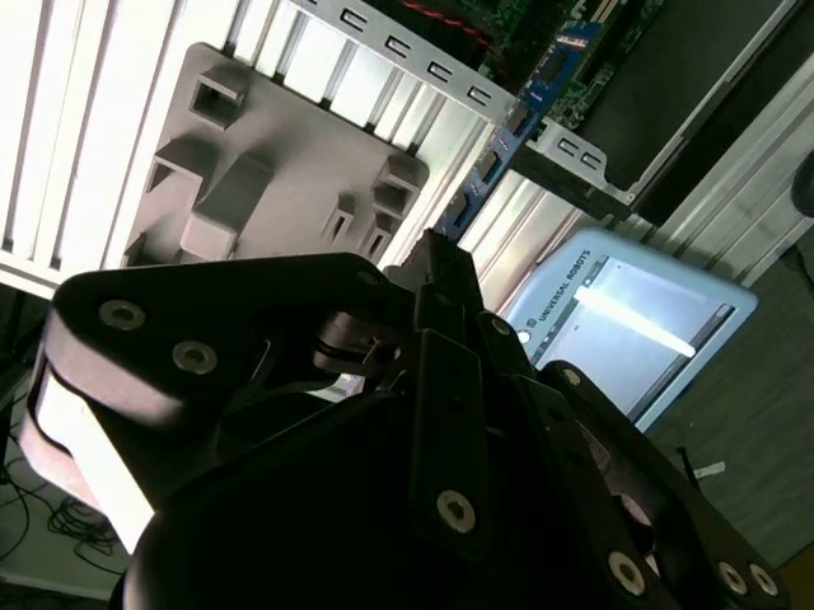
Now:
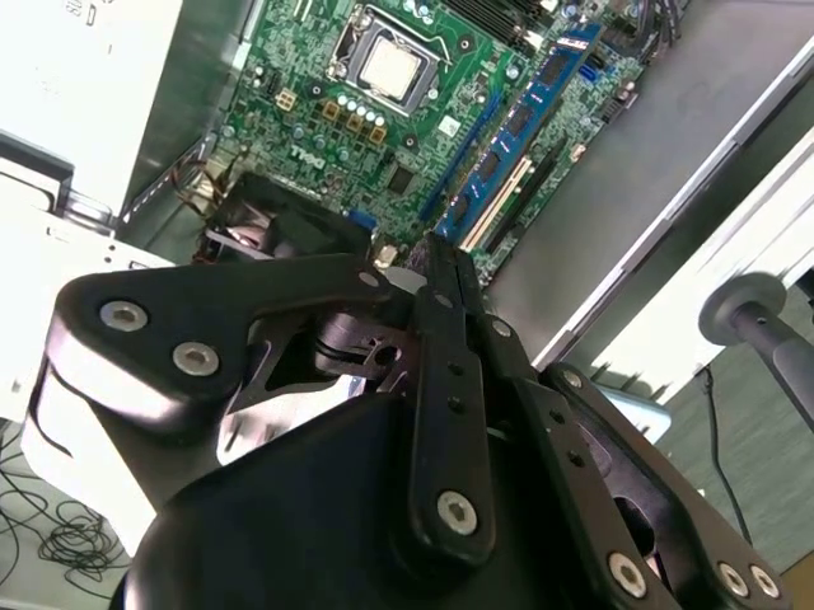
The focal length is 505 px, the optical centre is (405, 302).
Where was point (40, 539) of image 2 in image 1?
[49, 510]
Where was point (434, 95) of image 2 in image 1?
out of view
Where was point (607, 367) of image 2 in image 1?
[689, 244]
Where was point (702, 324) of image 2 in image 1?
[796, 191]
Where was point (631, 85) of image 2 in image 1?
out of view
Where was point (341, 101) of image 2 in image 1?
out of view
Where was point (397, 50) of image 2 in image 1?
out of view
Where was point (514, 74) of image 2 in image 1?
out of view
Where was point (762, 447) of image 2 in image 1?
[785, 418]
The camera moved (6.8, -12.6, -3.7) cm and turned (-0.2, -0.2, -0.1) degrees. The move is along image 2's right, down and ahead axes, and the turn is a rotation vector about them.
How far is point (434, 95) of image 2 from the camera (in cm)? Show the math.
Match in image 1: out of view, so can't triangulate
Depth by eye: about 35.0 cm
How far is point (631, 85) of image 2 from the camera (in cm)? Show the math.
Match in image 1: out of view, so can't triangulate
Depth by eye: about 34.4 cm
